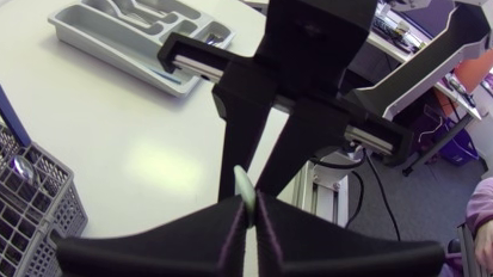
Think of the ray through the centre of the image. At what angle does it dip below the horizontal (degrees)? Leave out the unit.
47
